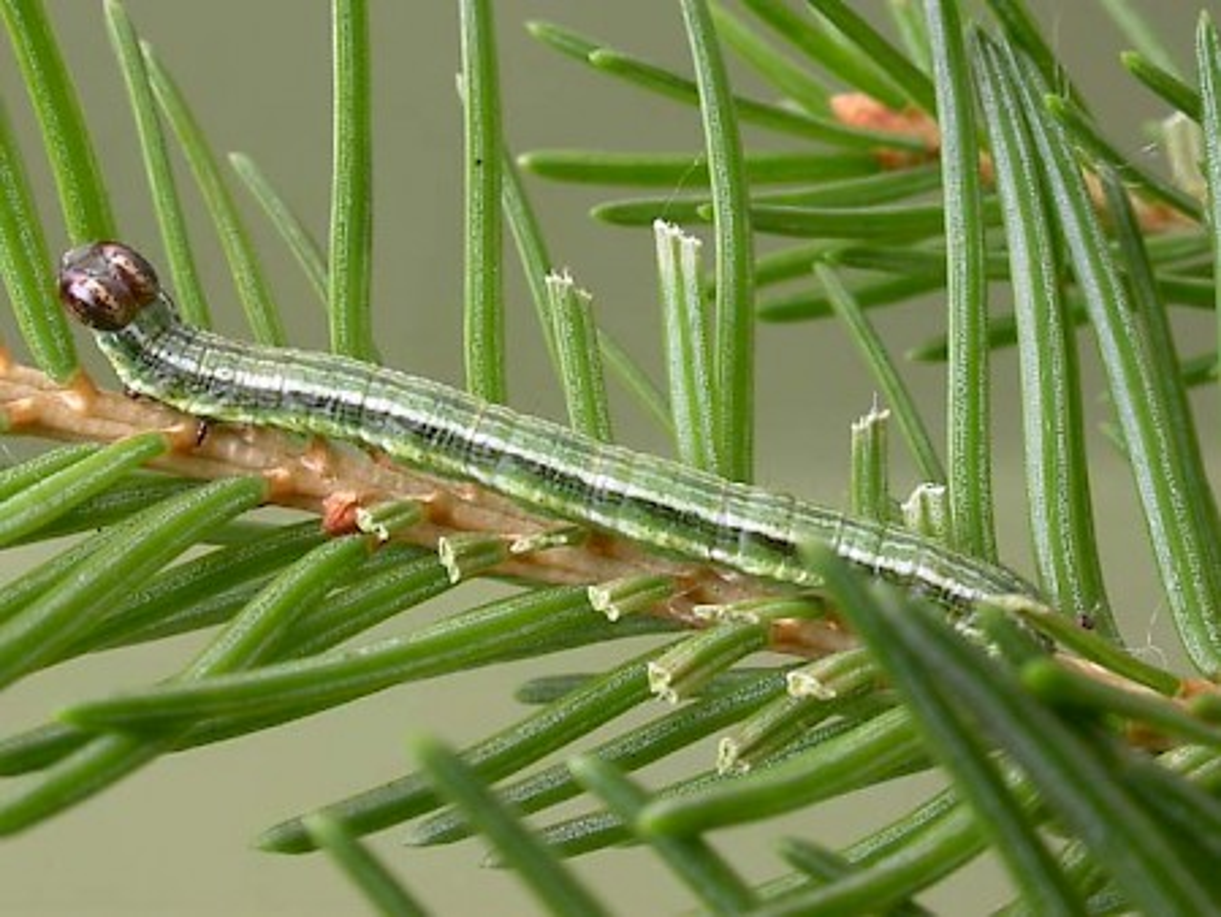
Input: I'd like the distance from the camera to the green caterpillar seen at (484, 446).
Output: The green caterpillar seen at (484, 446) sits 6.5 cm from the camera.
Input: What's the depth to the surface at (147, 386)?
Output: The surface at (147, 386) lies at roughly 6.6 cm from the camera.
Input: How far is the surface at (571, 606) away from the green caterpillar seen at (484, 446)?
Output: The 3D distance between the surface at (571, 606) and the green caterpillar seen at (484, 446) comes to 0.6 cm.
Input: Using depth, how far is the surface at (584, 571) from the surface at (147, 386)?
Output: The real-world distance between the surface at (584, 571) and the surface at (147, 386) is approximately 1.2 cm.
Input: How far does the camera sit from the surface at (679, 514)?
Output: Looking through the camera, the surface at (679, 514) is about 6.4 cm away.
Input: distance camera the surface at (584, 571)
Output: The camera is separated from the surface at (584, 571) by 6.5 cm.
